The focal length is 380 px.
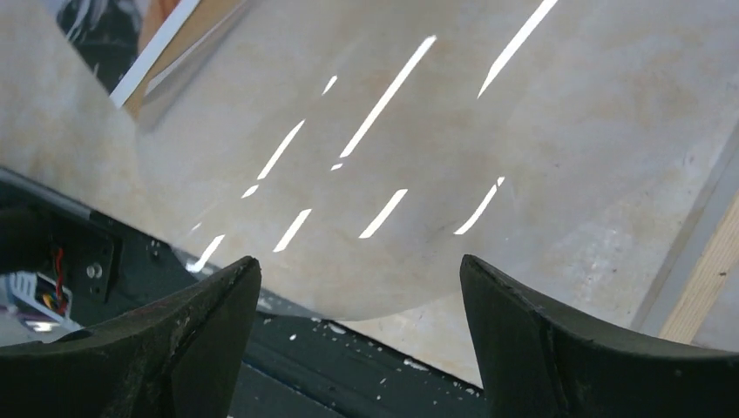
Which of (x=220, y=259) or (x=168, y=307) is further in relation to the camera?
(x=220, y=259)

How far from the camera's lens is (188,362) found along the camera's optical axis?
9.0cm

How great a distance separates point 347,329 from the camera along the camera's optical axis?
285 mm

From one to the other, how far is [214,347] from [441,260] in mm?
180

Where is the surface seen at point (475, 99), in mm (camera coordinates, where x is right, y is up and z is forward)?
(69, 73, 245)

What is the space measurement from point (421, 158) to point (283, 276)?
142 mm

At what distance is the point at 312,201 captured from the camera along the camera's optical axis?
287 millimetres

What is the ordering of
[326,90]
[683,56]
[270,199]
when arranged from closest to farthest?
[683,56]
[326,90]
[270,199]

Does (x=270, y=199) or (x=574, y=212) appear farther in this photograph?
(x=270, y=199)

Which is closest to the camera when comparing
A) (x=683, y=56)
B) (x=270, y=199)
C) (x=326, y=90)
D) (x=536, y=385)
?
(x=536, y=385)

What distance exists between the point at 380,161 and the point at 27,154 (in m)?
0.38

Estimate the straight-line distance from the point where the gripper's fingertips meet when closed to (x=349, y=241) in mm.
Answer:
132

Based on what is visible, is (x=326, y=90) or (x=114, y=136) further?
(x=114, y=136)

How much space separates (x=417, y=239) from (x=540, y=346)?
180mm

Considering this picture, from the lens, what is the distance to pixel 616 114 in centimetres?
22.1

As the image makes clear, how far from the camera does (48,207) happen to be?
14.49 inches

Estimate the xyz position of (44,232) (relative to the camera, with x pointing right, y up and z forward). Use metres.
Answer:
(-0.313, -0.020, 0.358)

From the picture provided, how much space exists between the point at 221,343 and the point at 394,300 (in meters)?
0.17

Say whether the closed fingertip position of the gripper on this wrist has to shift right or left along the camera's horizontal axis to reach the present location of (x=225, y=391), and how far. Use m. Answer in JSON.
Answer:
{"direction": "left", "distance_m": 0.040}

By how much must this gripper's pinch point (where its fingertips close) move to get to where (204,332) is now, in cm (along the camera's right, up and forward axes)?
(-4.0, -1.1, -5.1)

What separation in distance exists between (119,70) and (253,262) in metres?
0.30

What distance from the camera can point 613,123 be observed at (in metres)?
0.22

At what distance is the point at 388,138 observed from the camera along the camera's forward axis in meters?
0.27

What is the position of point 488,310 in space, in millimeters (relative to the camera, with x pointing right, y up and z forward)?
(37, -31, 118)

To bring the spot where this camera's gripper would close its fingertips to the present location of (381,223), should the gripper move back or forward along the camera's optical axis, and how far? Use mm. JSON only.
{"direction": "forward", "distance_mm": 122}

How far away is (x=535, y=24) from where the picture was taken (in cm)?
23.1

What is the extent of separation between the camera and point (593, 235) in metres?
0.23
